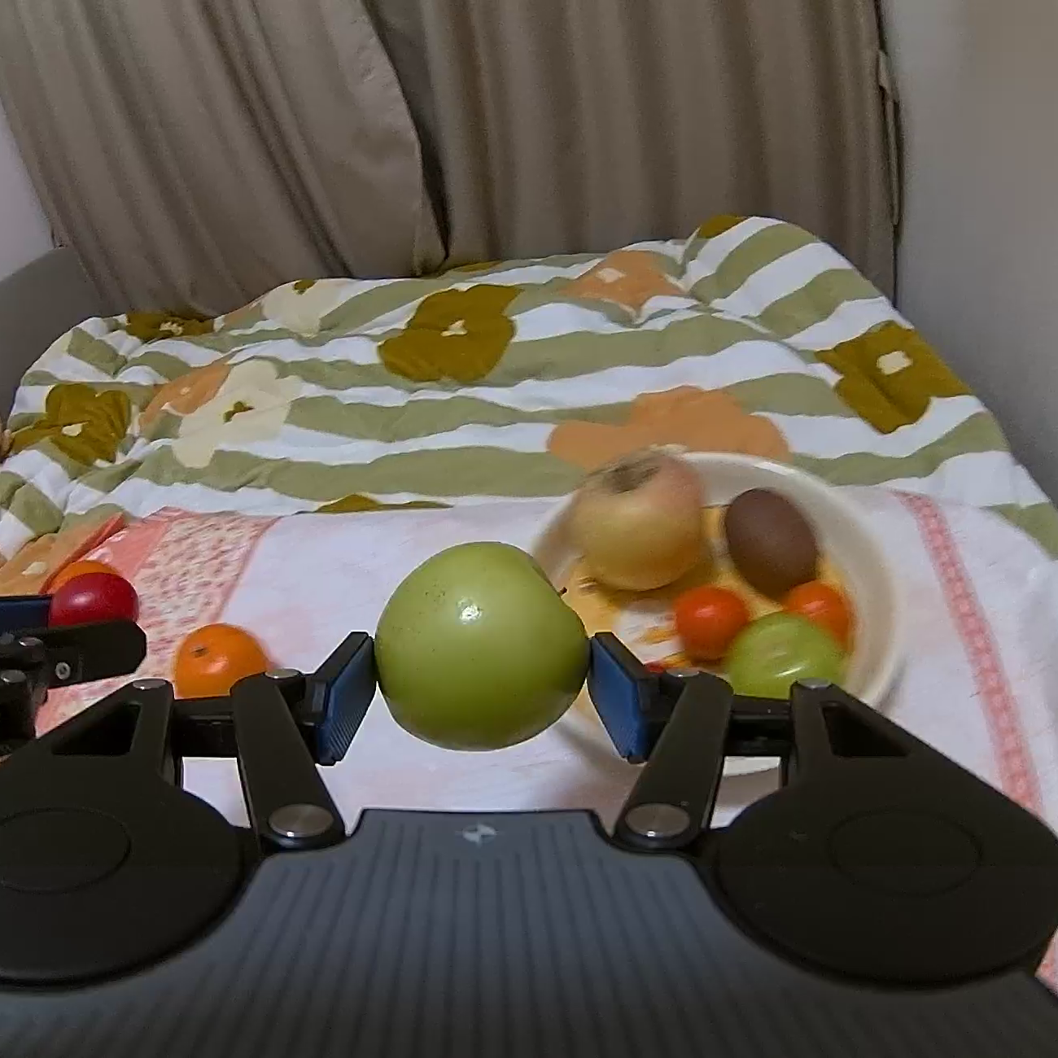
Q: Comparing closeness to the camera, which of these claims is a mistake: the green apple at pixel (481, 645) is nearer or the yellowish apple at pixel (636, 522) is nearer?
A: The yellowish apple is nearer
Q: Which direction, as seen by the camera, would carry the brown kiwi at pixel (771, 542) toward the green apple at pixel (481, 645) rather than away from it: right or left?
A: Left
